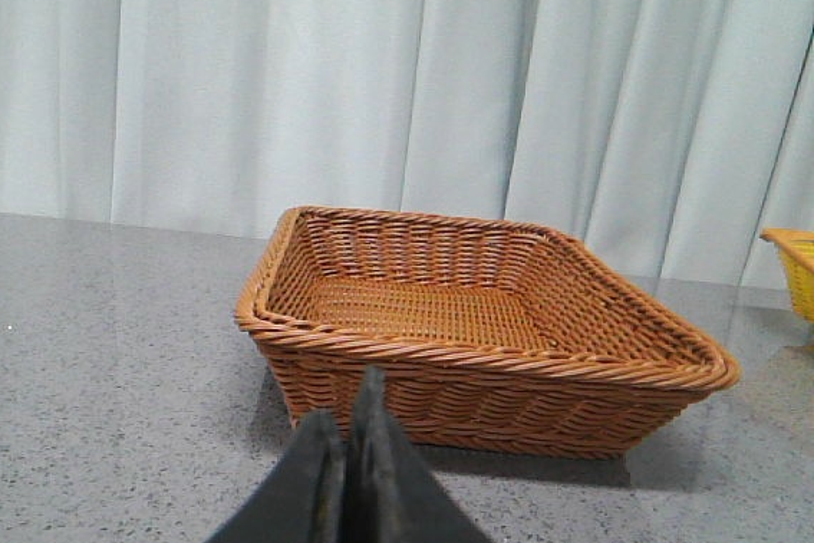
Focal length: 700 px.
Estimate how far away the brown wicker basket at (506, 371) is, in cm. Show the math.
Physical size ≈ 23.7 cm
Edges: (237, 309), (733, 359)
Size in pixels = √((733 − 237)² + (359 − 309)²) = 499 px
Depth = focal length × physical size / size in pixels = 700 × 23.7 / 499 = 33.2 cm
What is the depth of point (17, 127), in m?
0.752
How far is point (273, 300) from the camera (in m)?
0.395
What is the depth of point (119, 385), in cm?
39.9
